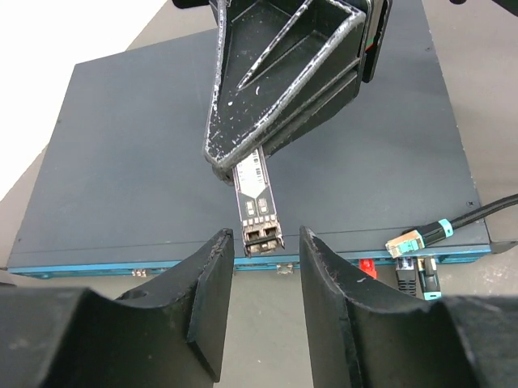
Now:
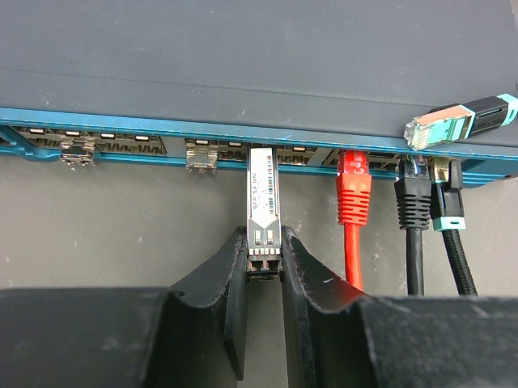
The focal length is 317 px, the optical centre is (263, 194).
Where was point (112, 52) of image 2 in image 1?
[236, 225]
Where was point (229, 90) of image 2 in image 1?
[290, 237]
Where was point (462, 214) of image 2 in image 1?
[438, 289]
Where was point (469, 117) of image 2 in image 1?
[418, 239]
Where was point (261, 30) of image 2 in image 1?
[304, 198]
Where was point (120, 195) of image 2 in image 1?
[247, 288]
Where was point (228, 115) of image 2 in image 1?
[291, 250]
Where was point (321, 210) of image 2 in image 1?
hidden
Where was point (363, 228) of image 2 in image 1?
hidden
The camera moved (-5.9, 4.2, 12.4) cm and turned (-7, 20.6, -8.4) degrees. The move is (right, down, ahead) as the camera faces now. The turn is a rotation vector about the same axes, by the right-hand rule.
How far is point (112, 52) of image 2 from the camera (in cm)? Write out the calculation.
In image 1: (236, 225)
Lens distortion: small
With the camera's turn undone = (236, 225) rotated by (7, -20.6, 8.4) degrees = (111, 173)
Disparity in y = 173 - 52 = 121 px
Pixels from centre = 173 - 194 = -21 px
Depth = (focal length * move down - pixels from centre * move ahead) / disparity = (317 * 4.2 - (-21) * 12.4) / 121 = (1331.4 - (-260.4)) / 121 = 1591.8 / 121 = 13.2 cm
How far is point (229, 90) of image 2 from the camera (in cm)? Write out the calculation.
In image 1: (290, 237)
Lens distortion: small
With the camera's turn undone = (290, 237) rotated by (7, -20.6, 8.4) degrees = (170, 194)
Disparity in y = 194 - 90 = 104 px
Pixels from centre = 194 - 194 = 0 px
Depth = (focal length * move down - pixels from centre * move ahead) / disparity = (317 * 4.2 - 0 * 12.4) / 104 = (1331.4 - 0) / 104 = 1331.4 / 104 = 12.8 cm
